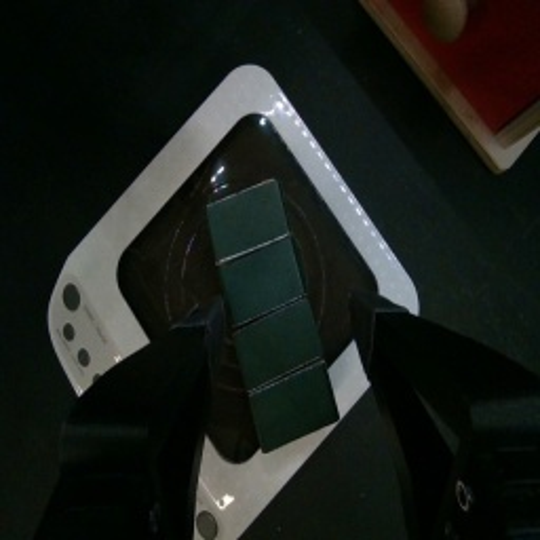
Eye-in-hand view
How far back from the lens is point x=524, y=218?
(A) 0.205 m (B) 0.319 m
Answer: A
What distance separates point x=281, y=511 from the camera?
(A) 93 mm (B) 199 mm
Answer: B
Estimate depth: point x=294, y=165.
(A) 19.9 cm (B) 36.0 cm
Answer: A
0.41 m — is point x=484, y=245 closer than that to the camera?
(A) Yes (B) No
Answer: A
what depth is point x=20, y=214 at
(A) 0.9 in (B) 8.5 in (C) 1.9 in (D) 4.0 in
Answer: B
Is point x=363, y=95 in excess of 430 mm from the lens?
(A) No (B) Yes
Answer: A
